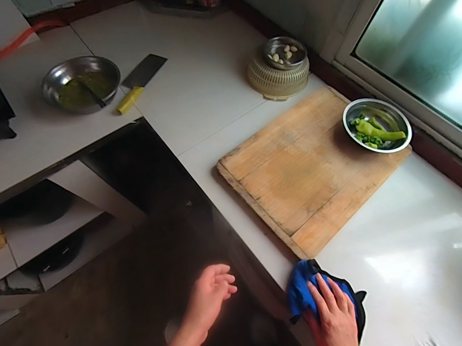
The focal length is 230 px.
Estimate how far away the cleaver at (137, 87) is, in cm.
77.2
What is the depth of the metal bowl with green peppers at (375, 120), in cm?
67.3
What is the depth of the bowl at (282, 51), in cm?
74.7
